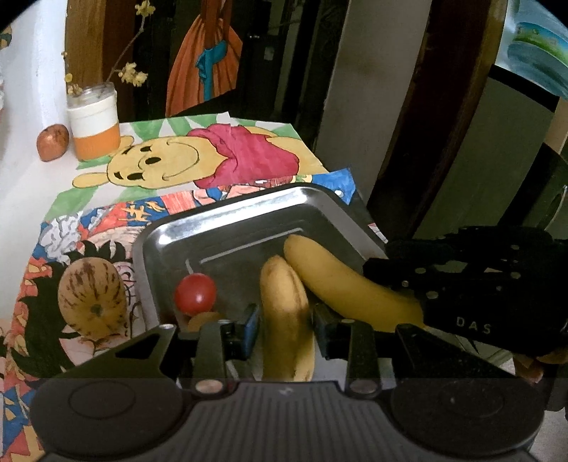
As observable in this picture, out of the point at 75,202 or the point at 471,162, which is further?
the point at 471,162

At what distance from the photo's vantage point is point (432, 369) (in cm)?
6.1

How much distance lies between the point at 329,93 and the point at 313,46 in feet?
2.766

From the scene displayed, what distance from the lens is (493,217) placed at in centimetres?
51.3

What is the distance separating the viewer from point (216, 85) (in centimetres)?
89.8

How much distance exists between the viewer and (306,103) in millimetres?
2050

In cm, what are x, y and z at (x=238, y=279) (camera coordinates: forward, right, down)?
(20.4, -3.8, 2.6)

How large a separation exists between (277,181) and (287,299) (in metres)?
0.173

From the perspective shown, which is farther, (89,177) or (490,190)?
(490,190)

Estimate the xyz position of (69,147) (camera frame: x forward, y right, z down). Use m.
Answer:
(0.331, -0.394, -0.179)

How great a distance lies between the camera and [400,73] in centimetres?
80.0

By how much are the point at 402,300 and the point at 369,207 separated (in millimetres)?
930

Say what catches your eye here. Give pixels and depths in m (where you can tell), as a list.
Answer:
- table [28,171]
- tray [227,227]: 0.241 m

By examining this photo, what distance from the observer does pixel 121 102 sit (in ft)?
1.492

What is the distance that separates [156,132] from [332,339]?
1.410ft

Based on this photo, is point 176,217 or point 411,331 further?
point 176,217

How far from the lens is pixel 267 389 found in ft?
0.186

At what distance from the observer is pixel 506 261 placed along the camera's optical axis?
0.447ft
